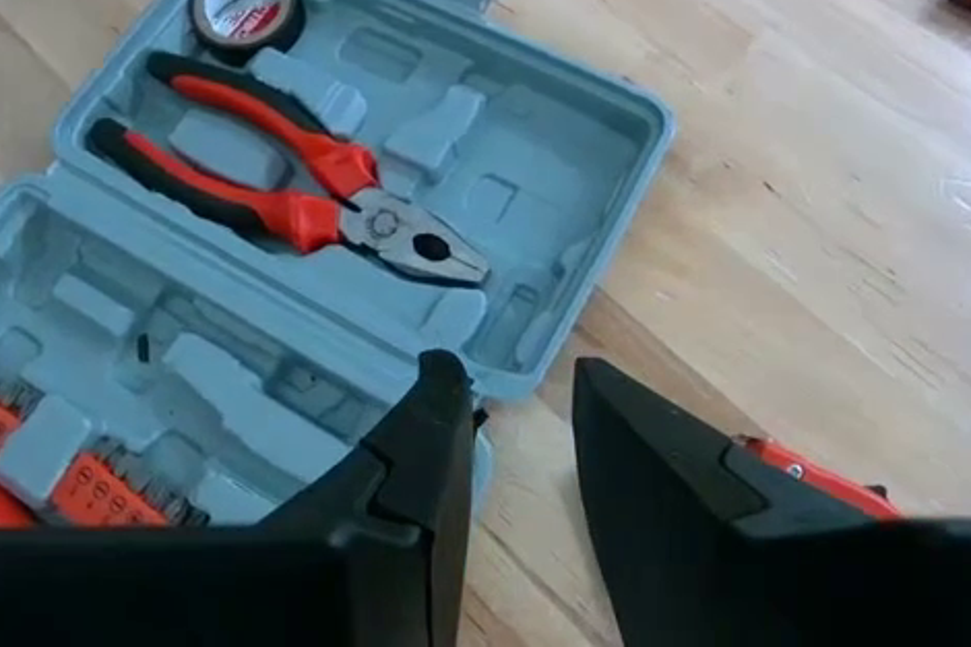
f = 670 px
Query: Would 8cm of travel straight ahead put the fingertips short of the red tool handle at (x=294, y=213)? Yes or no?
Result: yes
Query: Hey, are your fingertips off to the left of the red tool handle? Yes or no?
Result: no
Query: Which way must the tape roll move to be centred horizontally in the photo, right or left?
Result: right
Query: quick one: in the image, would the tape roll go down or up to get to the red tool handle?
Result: down
